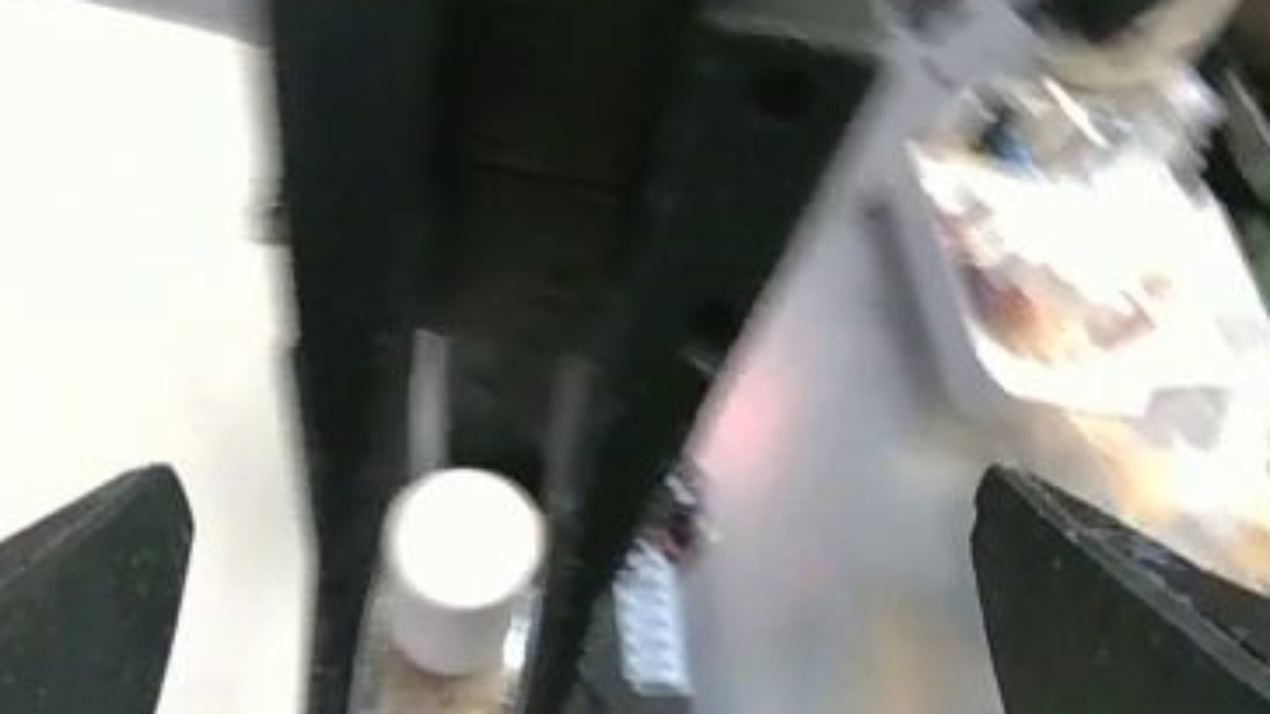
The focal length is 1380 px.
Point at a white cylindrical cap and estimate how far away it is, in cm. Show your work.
Pixel: (463, 530)
Edges: (383, 572), (537, 572)
Size in the image = 537 - 383 = 154 px
Actual size ≈ 1.7 cm
Depth = focal length × actual size / size in the image = 1380 × 1.7 / 154 = 15.2 cm
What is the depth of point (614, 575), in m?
0.185
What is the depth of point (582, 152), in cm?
18.0
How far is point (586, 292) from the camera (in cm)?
20.0
